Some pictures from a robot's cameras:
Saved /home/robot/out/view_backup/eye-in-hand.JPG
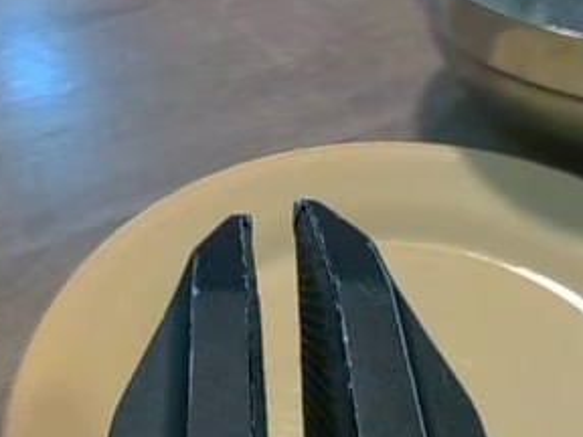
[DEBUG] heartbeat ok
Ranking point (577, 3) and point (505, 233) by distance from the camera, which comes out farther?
Point (577, 3).
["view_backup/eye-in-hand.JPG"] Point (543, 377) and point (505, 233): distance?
5.0 cm.
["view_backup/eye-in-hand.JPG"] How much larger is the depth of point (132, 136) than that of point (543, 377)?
9.9 cm.
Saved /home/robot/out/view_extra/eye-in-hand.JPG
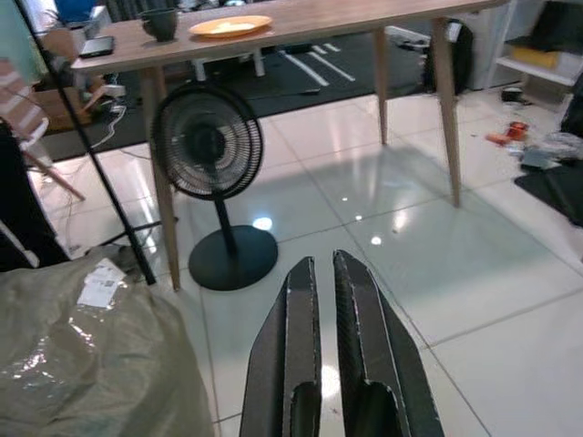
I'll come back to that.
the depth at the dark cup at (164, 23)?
86.3 cm.
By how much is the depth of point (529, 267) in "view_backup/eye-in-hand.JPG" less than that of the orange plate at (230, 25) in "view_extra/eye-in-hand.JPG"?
62.7 cm.
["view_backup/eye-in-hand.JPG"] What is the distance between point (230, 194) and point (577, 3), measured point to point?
16.9 cm.
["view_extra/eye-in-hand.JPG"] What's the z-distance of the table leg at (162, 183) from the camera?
96.6 cm.
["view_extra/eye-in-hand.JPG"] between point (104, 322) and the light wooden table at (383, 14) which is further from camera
The light wooden table at (383, 14).
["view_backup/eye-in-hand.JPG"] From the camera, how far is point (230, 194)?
27.3 cm.
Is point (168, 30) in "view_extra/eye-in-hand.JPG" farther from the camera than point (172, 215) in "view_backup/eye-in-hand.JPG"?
Yes.
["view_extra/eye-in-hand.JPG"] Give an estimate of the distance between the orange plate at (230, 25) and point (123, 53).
25.7 cm.
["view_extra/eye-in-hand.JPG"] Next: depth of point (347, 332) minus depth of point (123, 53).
-76.3 cm.
